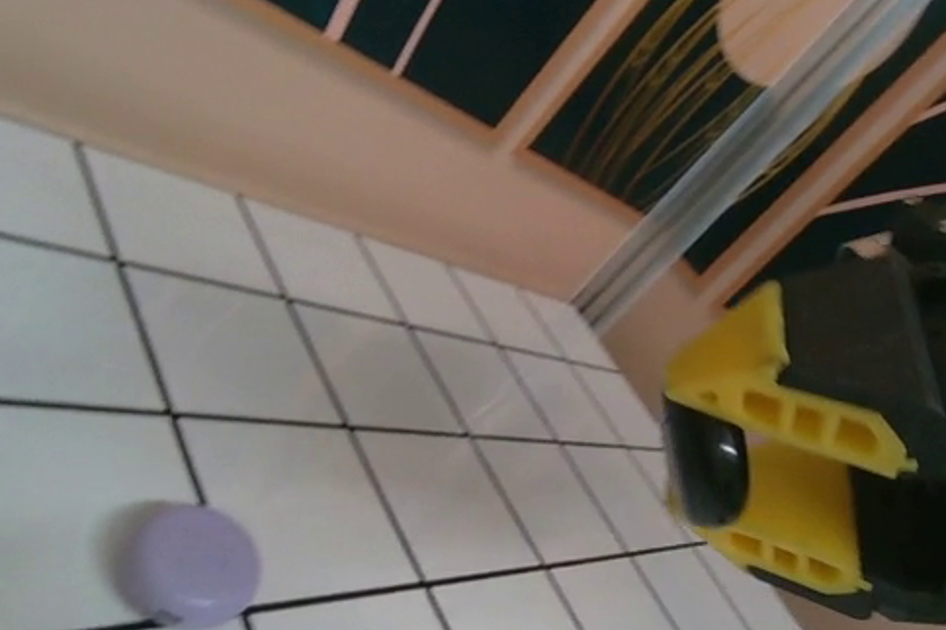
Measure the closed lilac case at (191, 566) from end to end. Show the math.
Real span ≈ 4.6 cm
Endpoints: (122, 566), (258, 566)
Span in pixels = 258 - 122 = 136 px
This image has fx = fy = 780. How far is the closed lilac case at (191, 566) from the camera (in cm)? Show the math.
Distance from the camera = focal length × real span / span in pixels = 780 × 4.6 / 136 = 26.4 cm
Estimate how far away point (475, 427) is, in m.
0.52
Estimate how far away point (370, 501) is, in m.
0.39
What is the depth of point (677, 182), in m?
0.81
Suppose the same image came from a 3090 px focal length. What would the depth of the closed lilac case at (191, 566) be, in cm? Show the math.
Distance from the camera = focal length × real span / span in pixels = 3090 × 4.6 / 136 = 104.5 cm
